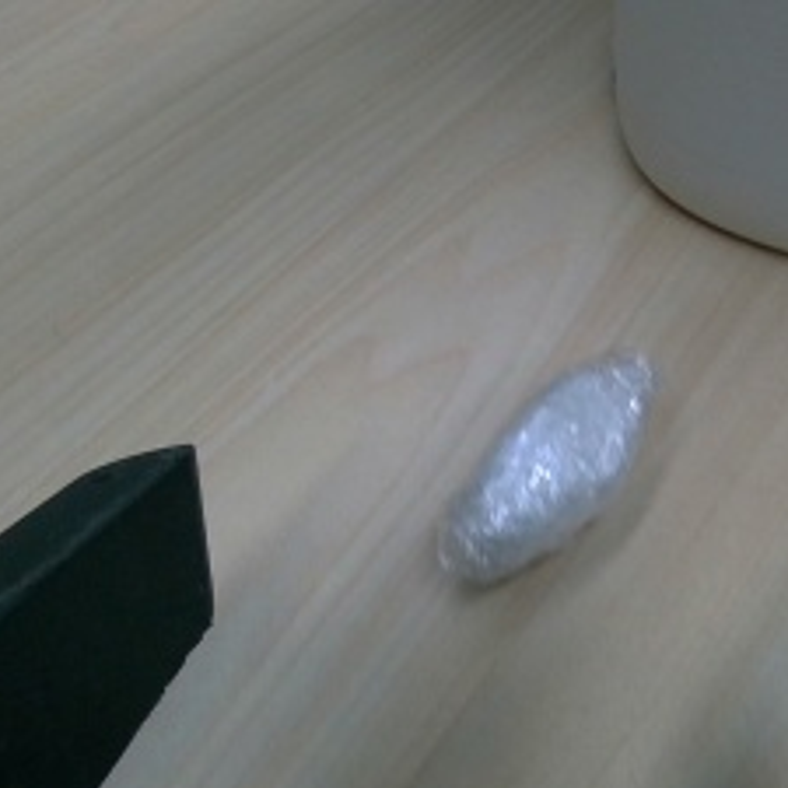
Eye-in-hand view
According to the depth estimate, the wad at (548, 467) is 143 millimetres from the camera.
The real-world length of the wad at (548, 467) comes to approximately 57 millimetres.
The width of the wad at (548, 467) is 24 millimetres.
